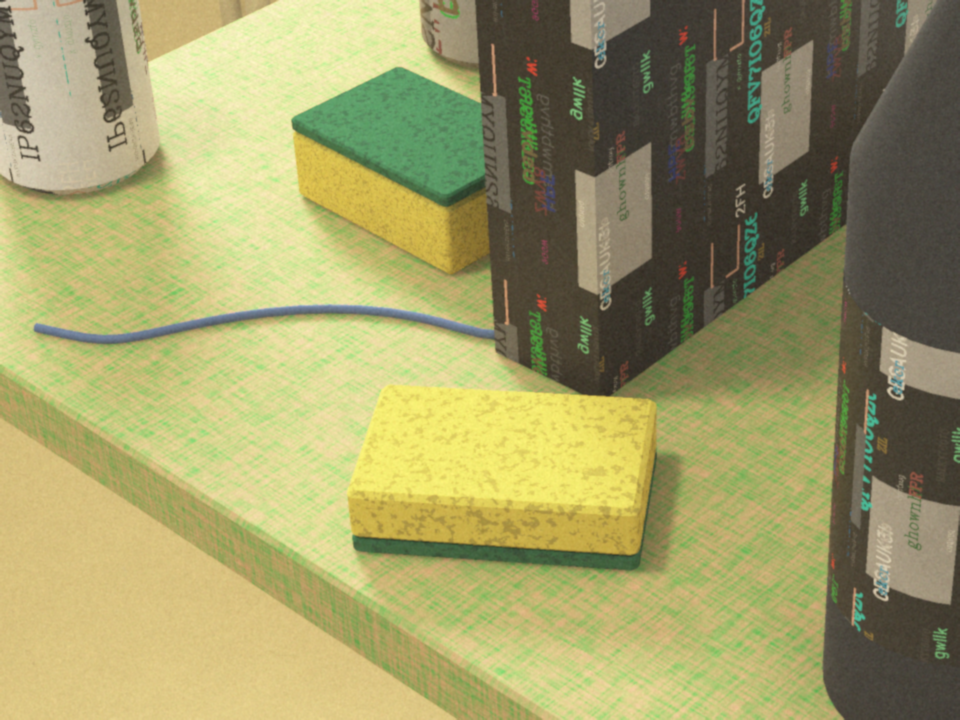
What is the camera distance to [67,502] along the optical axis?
206.0cm

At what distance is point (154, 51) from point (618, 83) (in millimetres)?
2148

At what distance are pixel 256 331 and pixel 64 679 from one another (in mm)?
1079

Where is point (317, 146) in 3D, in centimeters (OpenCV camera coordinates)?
(-6.8, -9.0, 91.1)

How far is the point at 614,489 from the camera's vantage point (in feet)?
2.373

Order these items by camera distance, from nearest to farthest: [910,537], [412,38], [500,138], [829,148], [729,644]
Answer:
[910,537] < [729,644] < [500,138] < [829,148] < [412,38]

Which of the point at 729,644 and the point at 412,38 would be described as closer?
the point at 729,644

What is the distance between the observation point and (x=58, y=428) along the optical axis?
83.2 cm

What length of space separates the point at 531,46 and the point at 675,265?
114mm

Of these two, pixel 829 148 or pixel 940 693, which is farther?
pixel 829 148

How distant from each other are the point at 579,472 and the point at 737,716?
105 millimetres

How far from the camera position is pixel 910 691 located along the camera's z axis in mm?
639

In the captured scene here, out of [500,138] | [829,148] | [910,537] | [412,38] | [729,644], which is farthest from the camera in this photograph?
[412,38]

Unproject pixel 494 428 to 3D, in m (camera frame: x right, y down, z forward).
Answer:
(0.005, 0.024, 0.754)

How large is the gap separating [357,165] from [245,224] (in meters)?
0.060

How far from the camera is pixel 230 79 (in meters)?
1.031

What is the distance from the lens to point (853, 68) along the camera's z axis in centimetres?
85.5

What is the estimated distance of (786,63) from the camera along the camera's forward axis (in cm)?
81.6

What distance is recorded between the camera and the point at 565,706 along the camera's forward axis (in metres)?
0.679

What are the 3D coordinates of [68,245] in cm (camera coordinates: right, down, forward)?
(-17.3, -4.8, 91.7)

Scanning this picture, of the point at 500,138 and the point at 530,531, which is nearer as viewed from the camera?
the point at 530,531

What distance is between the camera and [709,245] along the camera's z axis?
82.2 cm

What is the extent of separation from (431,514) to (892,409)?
193mm
